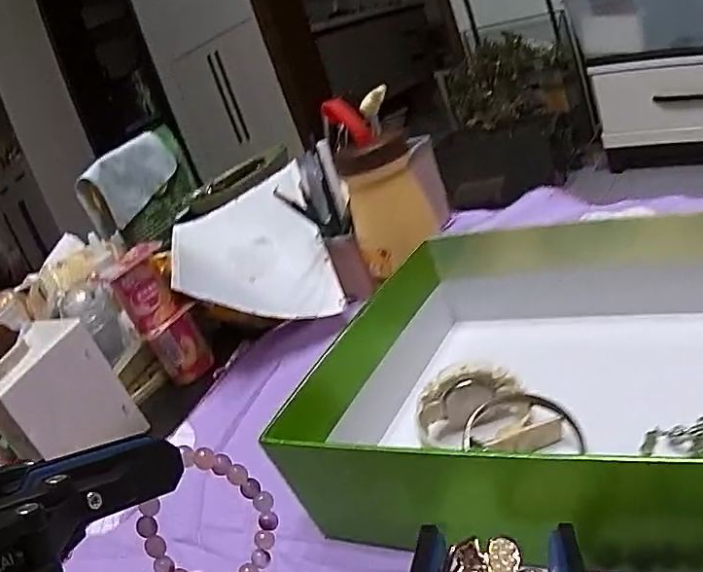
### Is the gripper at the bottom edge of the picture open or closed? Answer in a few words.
Open, with its jaws apart

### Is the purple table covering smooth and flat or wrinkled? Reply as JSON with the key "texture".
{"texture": "wrinkled"}

### How far is the green box @ (608, 504) from where the picture was taken (m)?
0.19 m

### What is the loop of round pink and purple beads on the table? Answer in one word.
Bracelet

